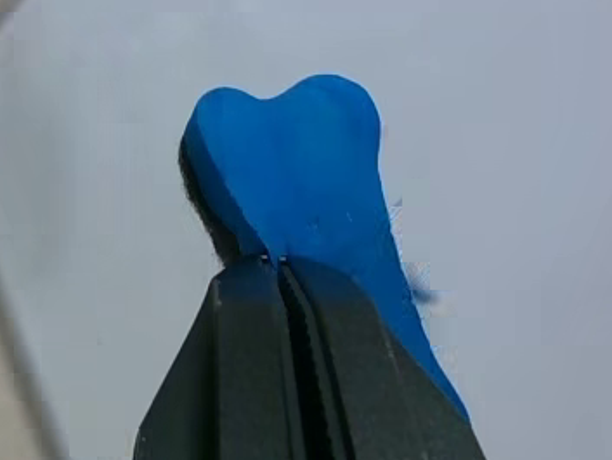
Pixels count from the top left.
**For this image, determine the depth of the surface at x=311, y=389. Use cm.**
7.0 centimeters.

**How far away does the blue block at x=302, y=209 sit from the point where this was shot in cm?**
12.6 centimeters.

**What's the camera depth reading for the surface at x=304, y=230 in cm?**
12.4 centimeters.

